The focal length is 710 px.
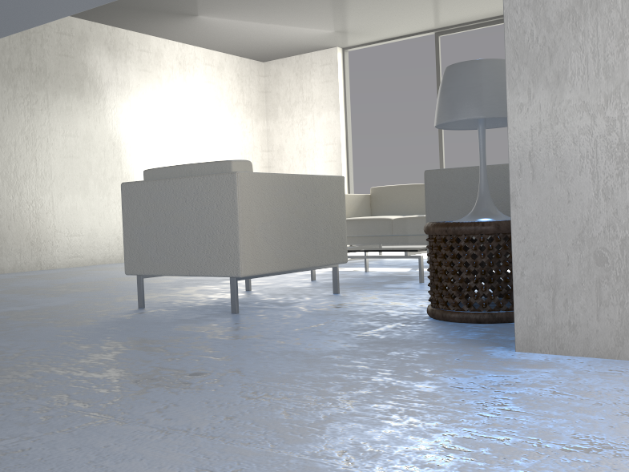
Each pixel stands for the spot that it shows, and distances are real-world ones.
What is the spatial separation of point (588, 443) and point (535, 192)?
0.87 m

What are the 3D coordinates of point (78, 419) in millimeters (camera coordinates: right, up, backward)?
(-477, -371, -1445)

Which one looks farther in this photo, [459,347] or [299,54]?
[299,54]

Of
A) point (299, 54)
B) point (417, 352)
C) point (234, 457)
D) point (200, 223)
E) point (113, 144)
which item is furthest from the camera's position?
point (299, 54)

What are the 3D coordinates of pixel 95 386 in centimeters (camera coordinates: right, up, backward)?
(-53, -37, -174)

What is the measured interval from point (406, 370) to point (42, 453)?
0.88 m

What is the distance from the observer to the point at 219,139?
8.80 metres

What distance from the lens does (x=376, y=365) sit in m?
1.85

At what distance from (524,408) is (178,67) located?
7.52 meters

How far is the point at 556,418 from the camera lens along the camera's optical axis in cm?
131

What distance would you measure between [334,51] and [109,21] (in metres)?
2.80

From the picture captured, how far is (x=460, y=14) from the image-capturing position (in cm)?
758

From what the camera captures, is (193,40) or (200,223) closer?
(200,223)

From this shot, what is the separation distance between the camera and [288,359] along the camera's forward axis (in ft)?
6.47

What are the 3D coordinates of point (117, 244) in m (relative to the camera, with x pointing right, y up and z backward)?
(-2.08, -0.08, -7.53)

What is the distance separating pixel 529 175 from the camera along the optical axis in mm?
1894

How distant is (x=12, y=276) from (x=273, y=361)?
15.4 feet

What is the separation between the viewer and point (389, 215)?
5.98 m

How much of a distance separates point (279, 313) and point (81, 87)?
513cm

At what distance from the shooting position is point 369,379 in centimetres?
169

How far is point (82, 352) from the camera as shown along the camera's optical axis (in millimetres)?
2212

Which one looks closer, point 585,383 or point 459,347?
point 585,383

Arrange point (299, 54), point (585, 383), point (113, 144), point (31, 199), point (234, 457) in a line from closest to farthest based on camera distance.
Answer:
point (234, 457) → point (585, 383) → point (31, 199) → point (113, 144) → point (299, 54)
